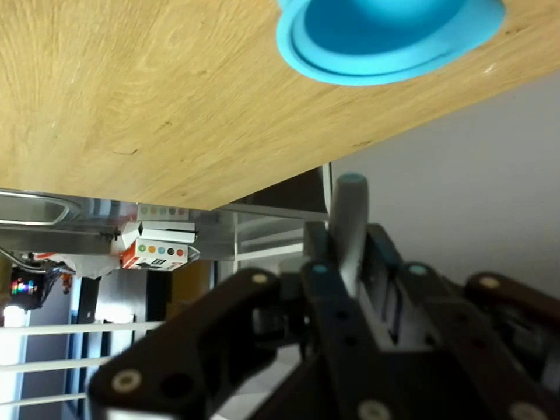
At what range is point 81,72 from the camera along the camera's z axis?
1.189 ft

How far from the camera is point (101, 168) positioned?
2.032 ft

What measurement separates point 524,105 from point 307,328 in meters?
0.809

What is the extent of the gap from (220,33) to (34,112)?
0.240 meters

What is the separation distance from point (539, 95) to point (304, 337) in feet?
2.631

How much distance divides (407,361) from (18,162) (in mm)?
630

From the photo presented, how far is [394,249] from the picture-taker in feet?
0.476

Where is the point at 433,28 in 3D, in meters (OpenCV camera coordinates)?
(0.078, -0.093, 0.222)

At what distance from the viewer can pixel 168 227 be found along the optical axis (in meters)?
1.228

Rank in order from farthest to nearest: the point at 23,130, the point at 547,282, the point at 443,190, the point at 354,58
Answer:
1. the point at 443,190
2. the point at 547,282
3. the point at 23,130
4. the point at 354,58

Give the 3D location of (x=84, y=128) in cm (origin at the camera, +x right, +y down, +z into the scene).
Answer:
(-22.1, -9.2, 47.3)

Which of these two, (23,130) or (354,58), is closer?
(354,58)

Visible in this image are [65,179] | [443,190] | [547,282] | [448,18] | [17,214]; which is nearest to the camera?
[448,18]

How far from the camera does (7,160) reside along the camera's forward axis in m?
0.566

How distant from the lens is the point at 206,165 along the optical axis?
62.0 centimetres

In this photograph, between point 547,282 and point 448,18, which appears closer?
point 448,18

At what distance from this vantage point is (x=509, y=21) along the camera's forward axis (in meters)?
0.323

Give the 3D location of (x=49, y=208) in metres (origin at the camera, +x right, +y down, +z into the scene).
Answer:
(-0.564, -0.004, 1.023)

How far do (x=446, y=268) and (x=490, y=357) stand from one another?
841mm

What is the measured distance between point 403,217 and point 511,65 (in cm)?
58.1

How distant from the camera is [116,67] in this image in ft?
1.169

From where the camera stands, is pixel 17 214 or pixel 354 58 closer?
pixel 354 58

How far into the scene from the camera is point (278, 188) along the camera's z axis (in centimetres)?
104.9
